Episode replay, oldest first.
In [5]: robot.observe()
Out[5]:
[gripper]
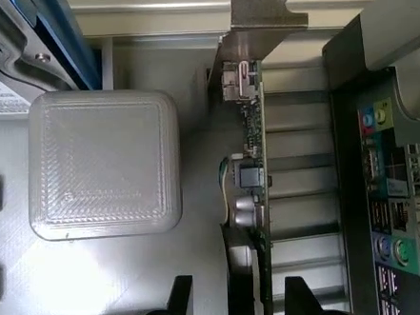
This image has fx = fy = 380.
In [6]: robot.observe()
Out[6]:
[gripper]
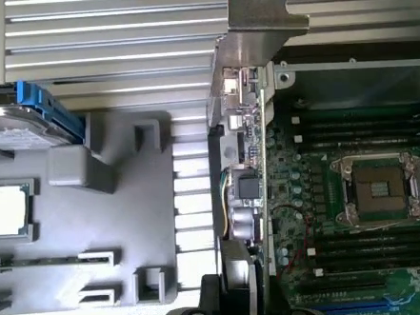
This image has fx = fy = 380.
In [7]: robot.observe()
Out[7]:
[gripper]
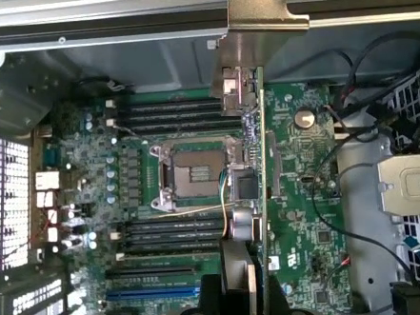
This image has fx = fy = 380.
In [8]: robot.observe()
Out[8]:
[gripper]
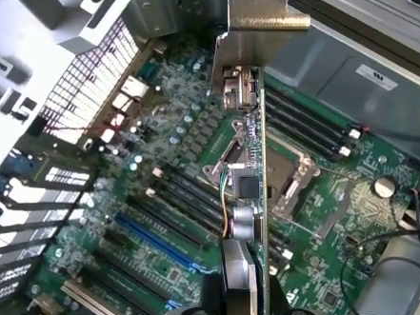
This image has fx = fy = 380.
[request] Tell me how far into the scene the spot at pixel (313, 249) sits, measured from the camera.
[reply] Around 37.1 centimeters
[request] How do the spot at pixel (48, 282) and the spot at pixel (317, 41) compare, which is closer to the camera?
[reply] The spot at pixel (317, 41)
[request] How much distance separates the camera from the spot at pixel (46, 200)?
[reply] Around 32.2 centimeters
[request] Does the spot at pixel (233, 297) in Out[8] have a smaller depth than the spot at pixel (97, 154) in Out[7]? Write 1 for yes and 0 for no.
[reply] 1
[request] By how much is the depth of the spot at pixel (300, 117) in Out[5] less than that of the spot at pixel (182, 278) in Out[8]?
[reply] 14.7 centimeters
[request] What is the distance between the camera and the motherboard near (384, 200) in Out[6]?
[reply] Around 39.8 centimeters
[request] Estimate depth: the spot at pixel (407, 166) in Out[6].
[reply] Around 40.2 centimeters
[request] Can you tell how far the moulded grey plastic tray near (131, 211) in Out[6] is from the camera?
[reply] Around 40.3 centimeters
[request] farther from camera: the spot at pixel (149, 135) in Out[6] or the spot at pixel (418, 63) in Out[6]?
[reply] The spot at pixel (149, 135) in Out[6]
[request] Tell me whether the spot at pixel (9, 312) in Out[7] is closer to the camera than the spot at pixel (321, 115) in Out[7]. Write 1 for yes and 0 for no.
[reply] 1
